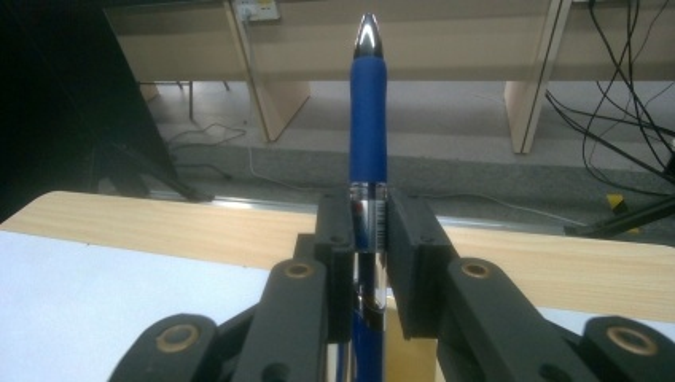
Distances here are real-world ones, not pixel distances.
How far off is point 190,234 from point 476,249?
1.046ft

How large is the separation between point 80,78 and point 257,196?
0.80 m

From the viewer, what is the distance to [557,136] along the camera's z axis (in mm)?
1662

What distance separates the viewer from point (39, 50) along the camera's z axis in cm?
108.4

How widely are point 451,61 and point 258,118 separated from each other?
937 mm

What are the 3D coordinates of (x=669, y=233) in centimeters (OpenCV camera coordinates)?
(115.2, 14.6, 119.3)

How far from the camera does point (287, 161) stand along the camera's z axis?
5.670 feet

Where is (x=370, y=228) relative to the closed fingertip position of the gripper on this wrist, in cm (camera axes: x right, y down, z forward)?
(0.0, 0.3, -2.1)

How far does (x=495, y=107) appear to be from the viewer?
6.409 ft

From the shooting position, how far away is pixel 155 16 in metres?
1.52

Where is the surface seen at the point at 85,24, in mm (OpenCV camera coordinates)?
(-772, -510, 1051)

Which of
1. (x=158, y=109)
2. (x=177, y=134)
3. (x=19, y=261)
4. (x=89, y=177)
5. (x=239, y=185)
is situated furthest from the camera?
(x=158, y=109)

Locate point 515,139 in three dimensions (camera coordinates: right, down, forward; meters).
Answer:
(0.823, -0.241, 1.595)

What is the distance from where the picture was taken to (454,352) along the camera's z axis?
0.222 ft

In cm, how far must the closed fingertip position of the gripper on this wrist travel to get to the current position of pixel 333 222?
3.3

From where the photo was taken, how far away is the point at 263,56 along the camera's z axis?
1.54 m

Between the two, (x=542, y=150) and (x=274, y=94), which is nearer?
(x=542, y=150)

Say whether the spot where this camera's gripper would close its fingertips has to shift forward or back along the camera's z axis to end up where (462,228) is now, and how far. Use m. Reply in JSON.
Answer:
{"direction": "forward", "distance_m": 0.247}

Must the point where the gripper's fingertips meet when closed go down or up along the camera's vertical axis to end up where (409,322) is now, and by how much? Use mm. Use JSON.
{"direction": "down", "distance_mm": 22}

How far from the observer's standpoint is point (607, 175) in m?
1.42

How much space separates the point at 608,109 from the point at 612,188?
24.46 inches

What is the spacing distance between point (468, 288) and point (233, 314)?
0.27m

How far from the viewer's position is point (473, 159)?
158.2 centimetres

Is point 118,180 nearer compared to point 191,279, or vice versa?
point 191,279

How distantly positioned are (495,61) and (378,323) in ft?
5.21

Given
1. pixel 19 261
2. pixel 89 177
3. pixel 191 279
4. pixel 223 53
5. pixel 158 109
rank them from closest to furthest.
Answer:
pixel 191 279
pixel 19 261
pixel 89 177
pixel 223 53
pixel 158 109

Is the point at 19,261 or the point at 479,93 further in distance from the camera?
the point at 479,93
